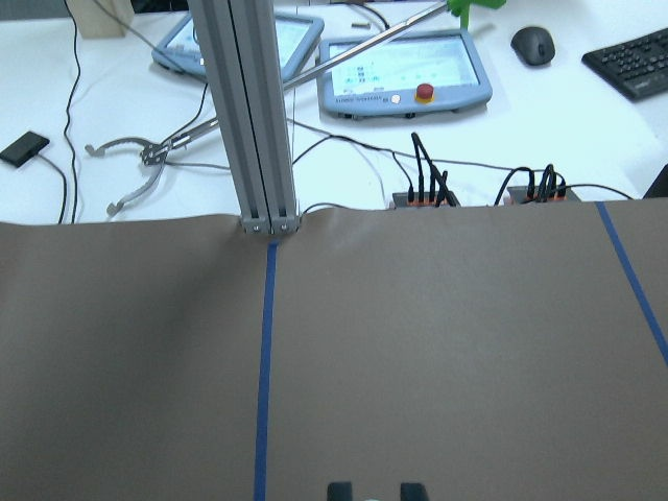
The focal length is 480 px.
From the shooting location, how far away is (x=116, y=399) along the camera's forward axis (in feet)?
1.51

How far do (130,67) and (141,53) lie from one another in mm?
54

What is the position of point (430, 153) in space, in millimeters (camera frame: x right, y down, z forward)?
(148, -146, 739)

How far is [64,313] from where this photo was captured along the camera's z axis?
52.9cm

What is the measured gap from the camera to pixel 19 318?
52.6cm

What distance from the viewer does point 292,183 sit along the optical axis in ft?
1.71

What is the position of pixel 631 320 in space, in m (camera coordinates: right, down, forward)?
(0.313, 0.076, 0.504)

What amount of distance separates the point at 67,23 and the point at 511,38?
97.3 cm

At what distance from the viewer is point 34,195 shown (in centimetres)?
69.2

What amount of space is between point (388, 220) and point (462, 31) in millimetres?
504

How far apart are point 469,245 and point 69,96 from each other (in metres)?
0.76

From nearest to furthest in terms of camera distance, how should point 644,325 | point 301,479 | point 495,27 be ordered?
point 301,479, point 644,325, point 495,27

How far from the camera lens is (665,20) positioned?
3.339 feet

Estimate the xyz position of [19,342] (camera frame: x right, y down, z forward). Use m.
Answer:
(-0.332, 0.099, 0.506)

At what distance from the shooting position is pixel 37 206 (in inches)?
26.56

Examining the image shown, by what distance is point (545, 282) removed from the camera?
1.779ft

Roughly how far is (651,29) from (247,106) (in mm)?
974

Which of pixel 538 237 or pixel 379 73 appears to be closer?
pixel 538 237

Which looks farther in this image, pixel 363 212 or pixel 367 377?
pixel 363 212

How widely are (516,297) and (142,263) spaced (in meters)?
0.43

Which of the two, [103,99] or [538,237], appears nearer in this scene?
[538,237]

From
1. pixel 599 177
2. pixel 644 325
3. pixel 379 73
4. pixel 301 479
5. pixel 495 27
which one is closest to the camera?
pixel 301 479

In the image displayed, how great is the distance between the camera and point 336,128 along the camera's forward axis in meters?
0.79
